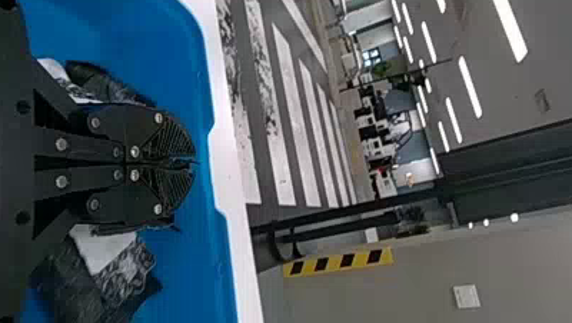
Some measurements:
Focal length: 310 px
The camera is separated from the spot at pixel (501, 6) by 374 cm.
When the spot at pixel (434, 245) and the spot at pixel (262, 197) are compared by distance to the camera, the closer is the spot at pixel (434, 245).
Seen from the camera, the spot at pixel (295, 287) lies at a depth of 225 cm.
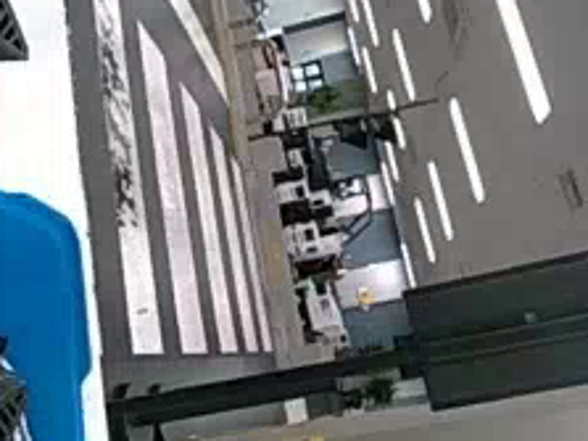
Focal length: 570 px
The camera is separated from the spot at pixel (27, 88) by 56 cm.
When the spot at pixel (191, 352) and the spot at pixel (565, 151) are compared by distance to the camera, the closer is the spot at pixel (191, 352).
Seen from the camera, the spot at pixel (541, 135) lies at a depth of 467 cm.
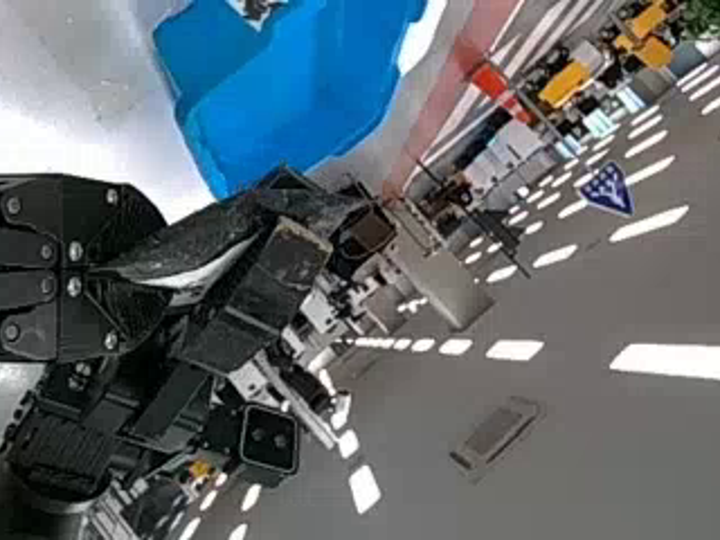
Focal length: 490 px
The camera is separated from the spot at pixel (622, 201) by 453 cm.
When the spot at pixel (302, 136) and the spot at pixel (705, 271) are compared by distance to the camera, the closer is the spot at pixel (302, 136).
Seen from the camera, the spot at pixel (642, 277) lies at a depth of 486 cm.
